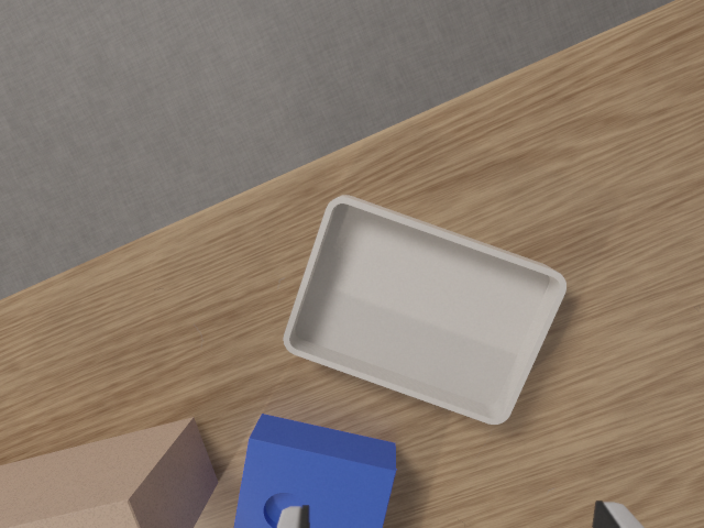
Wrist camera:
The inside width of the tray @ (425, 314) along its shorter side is 0.102 m.
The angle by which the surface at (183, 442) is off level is 90°.
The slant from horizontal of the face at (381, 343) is 0°.
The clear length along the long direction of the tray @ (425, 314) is 0.151 m.
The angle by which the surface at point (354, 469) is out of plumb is 89°.
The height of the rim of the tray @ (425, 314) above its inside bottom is 0.020 m.
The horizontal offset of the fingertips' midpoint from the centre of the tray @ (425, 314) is 0.009 m.
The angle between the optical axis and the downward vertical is 12°.
